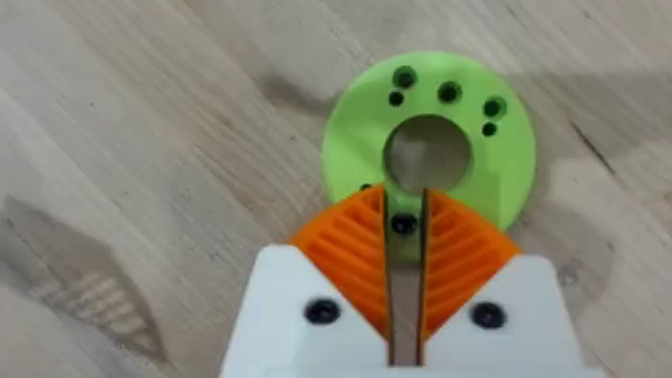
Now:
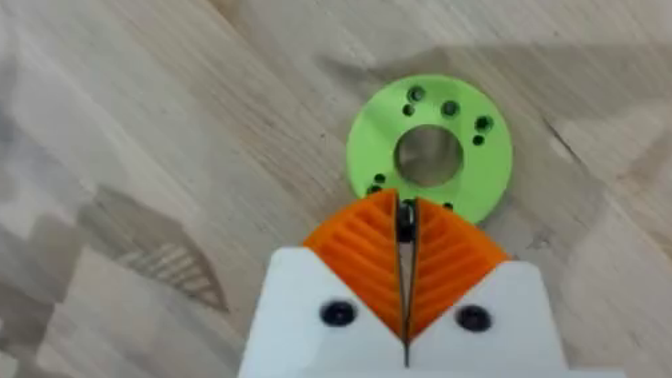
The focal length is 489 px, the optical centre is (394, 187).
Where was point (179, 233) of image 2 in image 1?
[108, 259]
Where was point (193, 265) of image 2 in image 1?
[124, 301]
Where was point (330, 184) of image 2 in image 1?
[301, 201]
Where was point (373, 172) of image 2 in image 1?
[357, 182]
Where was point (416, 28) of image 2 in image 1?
[412, 5]
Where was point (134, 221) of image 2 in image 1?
[50, 243]
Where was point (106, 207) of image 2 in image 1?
[15, 225]
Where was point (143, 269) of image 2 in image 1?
[61, 305]
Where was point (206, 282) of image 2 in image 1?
[140, 323]
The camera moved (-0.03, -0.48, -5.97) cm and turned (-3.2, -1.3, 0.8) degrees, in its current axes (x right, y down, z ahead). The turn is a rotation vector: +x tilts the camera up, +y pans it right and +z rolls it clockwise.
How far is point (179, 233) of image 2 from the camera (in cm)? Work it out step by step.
Same point in image 1: (108, 259)
Lens distortion: small
With the camera's turn undone = (108, 259) rotated by (3.2, 1.3, -0.8) degrees = (125, 234)
Parallax in x = 125 - 179 = -54 px
Pixels from centre = 125 - 394 = -269 px
Depth = (focal length · move right - pixels from centre · move ahead) / parallax = (489 · (-0.03) - (-269) · (-5.97)) / (-54) = (-14.67 - 1605.93) / (-54) = -1620.6 / (-54) = 30.0 cm
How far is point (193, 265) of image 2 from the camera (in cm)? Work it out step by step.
Same point in image 1: (124, 301)
Lens distortion: small
With the camera's turn undone = (124, 301) rotated by (3.2, 1.3, -0.8) degrees = (143, 275)
Parallax in x = 143 - 193 = -50 px
Pixels from centre = 143 - 394 = -251 px
Depth = (focal length · move right - pixels from centre · move ahead) / parallax = (489 · (-0.03) - (-251) · (-5.97)) / (-50) = (-14.67 - 1498.47) / (-50) = -1513.14 / (-50) = 30.3 cm
